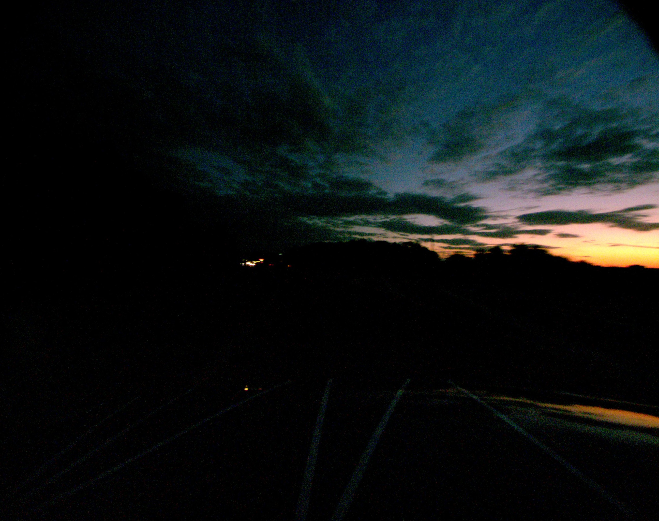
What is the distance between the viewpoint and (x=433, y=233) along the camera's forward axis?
56.5 meters

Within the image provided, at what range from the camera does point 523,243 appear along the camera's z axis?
194 ft

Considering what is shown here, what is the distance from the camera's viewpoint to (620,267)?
7328 cm

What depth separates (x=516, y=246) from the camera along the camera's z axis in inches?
2391

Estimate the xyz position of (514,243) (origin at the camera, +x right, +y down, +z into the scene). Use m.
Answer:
(48.40, -5.11, 60.98)

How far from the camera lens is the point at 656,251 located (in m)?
69.2

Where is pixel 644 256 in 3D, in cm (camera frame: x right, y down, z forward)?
(9637, -205, 7109)

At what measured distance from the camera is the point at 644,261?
70597 millimetres

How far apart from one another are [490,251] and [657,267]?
181 ft

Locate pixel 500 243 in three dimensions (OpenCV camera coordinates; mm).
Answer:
(48261, -5604, 65645)

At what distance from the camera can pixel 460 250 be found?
69.8 metres

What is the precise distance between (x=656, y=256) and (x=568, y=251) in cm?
3089

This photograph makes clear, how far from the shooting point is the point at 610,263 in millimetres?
75143

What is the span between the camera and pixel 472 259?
2553 inches
